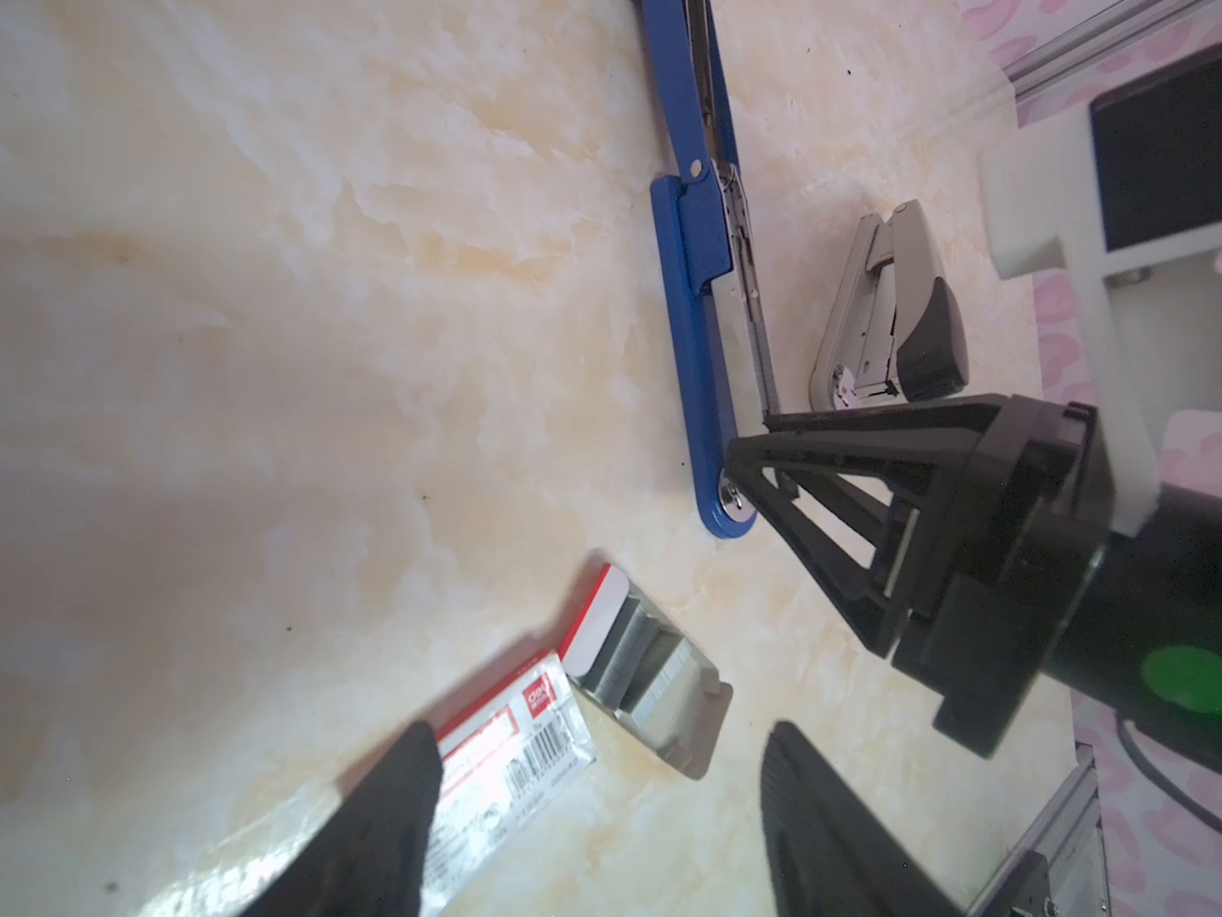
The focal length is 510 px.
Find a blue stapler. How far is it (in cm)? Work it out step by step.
Location: (701, 218)
Opposite edges: (662, 272), (752, 259)
Apparent span = √((752 − 662)² + (272 − 259)²) = 91 px
Physical span ≈ 3.8 cm
Depth = focal length × physical span ÷ apparent span = 510 × 3.8 ÷ 91 = 21.3 cm
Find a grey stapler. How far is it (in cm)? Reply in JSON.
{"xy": [894, 348], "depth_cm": 27.6}
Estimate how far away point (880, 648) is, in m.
0.155
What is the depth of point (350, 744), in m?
0.141
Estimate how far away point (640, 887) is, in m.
0.195
